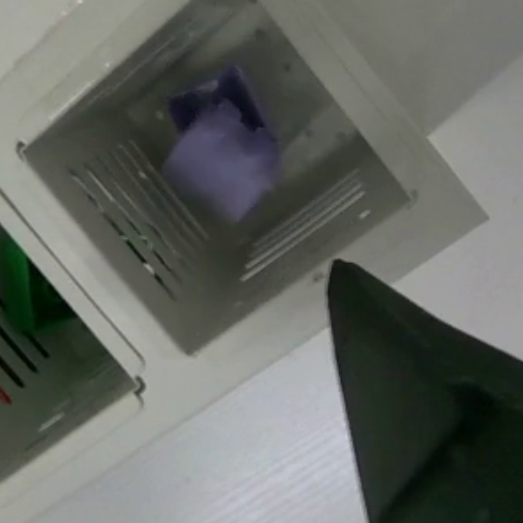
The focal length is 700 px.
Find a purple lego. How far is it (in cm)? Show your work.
Pixel: (220, 149)
Opposite edges: (186, 93), (249, 212)
Apparent size = sqrt((249 - 186)^2 + (212 - 93)^2) = 135 px
Real size ≈ 5.4 cm
Depth = focal length * real size / apparent size = 700 * 5.4 / 135 = 28.0 cm
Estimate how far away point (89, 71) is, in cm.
18.2
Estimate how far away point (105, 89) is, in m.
0.20
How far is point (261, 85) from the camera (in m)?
0.28
